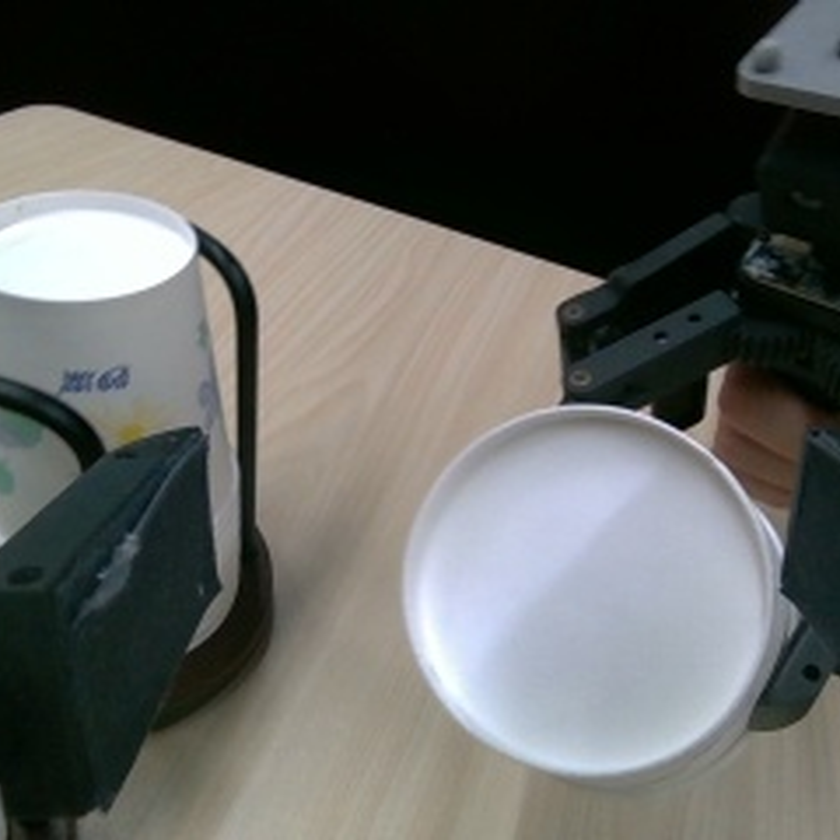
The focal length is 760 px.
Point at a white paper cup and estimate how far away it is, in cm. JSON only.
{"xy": [600, 617], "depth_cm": 11.0}
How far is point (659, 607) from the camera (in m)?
0.11
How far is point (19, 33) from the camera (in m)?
1.22
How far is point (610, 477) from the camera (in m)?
0.12
